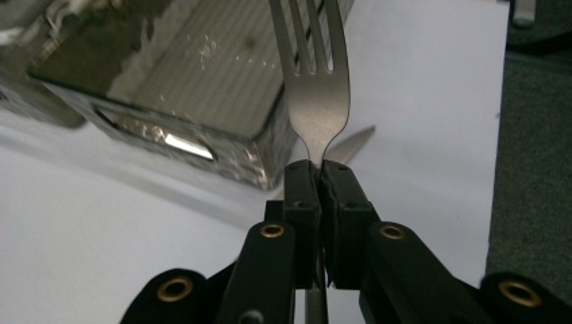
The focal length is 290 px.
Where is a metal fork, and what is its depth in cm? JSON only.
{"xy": [316, 85], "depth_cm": 12.6}
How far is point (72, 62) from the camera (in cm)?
20.0
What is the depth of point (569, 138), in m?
0.84
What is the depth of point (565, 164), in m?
0.81
